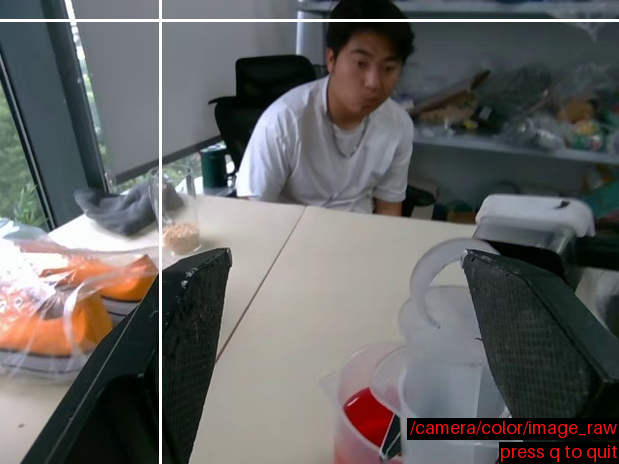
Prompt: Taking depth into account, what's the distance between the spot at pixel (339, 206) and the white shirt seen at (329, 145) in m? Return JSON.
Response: {"value_m": 0.164}

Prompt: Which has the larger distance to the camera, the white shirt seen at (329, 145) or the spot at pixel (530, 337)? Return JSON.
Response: {"value": "white shirt seen at (329, 145)"}

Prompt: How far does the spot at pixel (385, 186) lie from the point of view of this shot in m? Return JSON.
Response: {"value_m": 1.001}

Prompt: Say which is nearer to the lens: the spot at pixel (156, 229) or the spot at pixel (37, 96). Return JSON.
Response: {"value": "spot at pixel (156, 229)"}

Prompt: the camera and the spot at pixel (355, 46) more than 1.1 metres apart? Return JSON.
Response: {"value": false}

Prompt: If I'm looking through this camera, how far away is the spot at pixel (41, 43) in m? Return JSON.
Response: {"value_m": 0.863}

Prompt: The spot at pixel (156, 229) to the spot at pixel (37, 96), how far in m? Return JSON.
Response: {"value_m": 0.592}

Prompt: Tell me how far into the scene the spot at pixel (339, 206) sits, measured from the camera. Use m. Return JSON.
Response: {"value_m": 1.010}

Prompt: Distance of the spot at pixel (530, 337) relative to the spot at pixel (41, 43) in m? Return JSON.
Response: {"value_m": 1.131}

